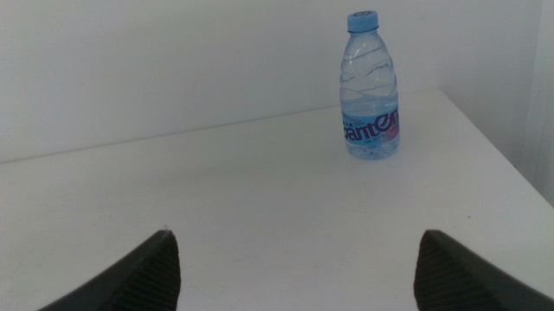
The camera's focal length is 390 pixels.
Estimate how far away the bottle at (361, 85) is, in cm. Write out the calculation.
Actual size ≈ 6.1 cm
Endpoints: (340, 88), (395, 82)
Size in pixels = √((395 - 340)² + (88 - 82)²) = 55 px
Depth = focal length · actual size / size in pixels = 390 · 6.1 / 55 = 43.3 cm
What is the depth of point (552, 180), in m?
0.581
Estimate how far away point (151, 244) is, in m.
0.104
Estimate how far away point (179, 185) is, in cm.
50.2
